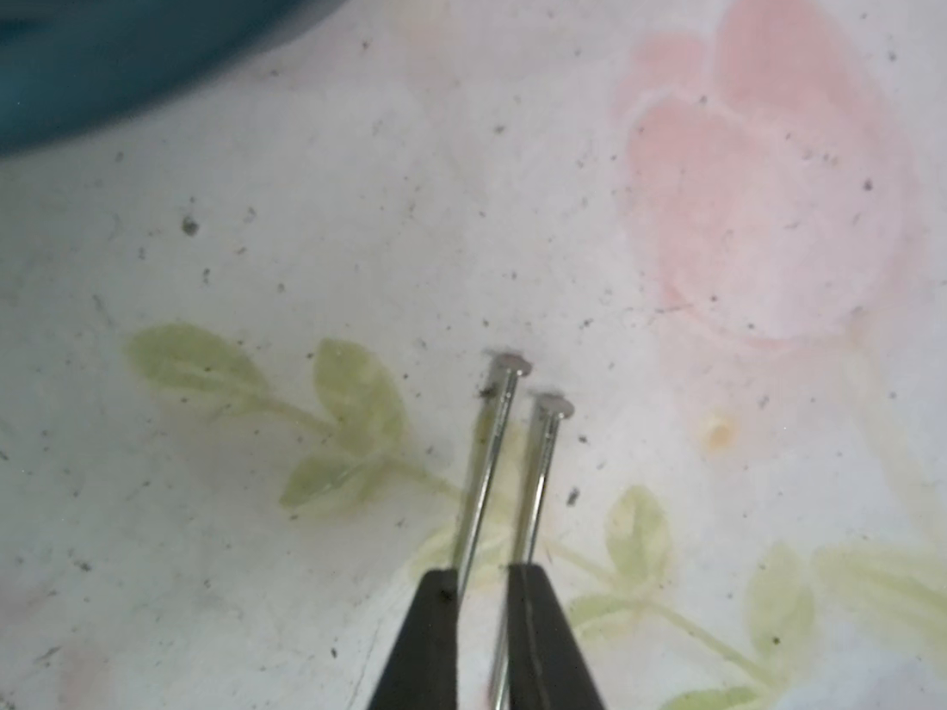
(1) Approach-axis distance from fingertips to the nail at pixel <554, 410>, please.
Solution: About 26 mm.
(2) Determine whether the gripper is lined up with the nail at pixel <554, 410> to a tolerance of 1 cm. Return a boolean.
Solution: False
